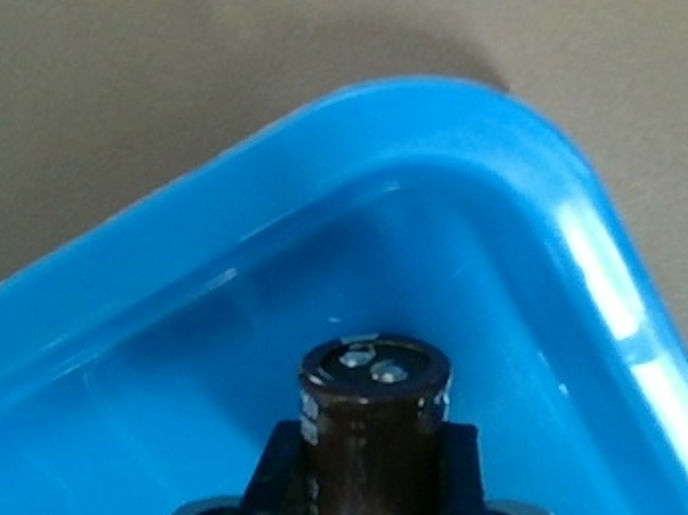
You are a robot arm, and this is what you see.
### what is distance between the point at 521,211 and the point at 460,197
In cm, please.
1.9

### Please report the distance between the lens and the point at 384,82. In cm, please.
15.2

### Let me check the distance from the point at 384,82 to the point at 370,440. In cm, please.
6.9

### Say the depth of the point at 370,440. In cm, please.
14.2

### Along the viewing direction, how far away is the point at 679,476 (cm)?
14.2

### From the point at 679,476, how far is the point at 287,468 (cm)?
7.3

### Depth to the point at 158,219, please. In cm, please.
12.8

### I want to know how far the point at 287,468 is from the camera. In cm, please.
14.5

